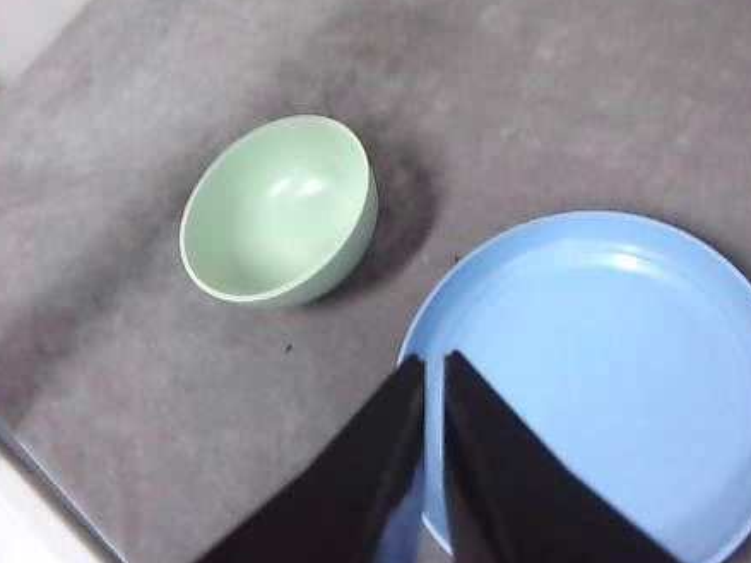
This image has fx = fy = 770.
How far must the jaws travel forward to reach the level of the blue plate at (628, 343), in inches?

Close to 9.8 inches.

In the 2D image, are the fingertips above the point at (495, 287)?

No.

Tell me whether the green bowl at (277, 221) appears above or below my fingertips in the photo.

The green bowl at (277, 221) appears above the fingertips in the photo.

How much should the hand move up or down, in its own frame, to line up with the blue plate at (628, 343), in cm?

Move 15.0 centimeters down.

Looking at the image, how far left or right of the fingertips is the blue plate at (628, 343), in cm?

About 10.4 centimeters right.

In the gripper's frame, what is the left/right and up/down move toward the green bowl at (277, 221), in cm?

Move the gripper 10.8 centimeters left and 14.3 centimeters down.

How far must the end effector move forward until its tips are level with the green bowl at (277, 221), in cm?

39.7 centimeters ahead.

